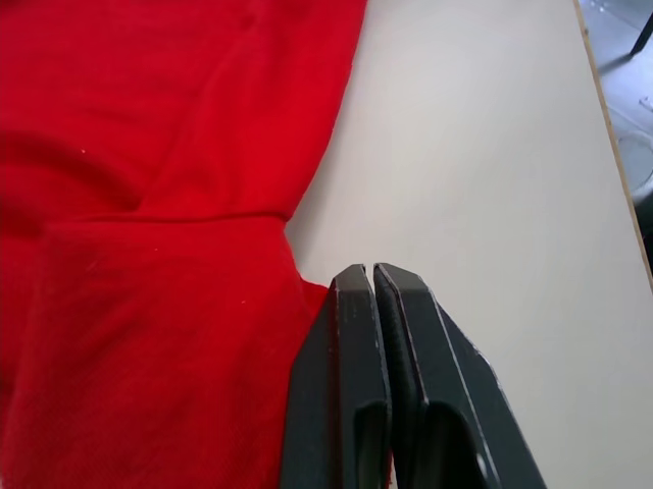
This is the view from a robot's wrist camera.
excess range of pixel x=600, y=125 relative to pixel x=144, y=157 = 3.8 cm
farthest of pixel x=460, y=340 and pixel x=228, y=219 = Pixel x=228, y=219
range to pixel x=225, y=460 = 7.9 cm
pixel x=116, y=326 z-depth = 9.5 cm
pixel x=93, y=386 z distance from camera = 8.6 cm
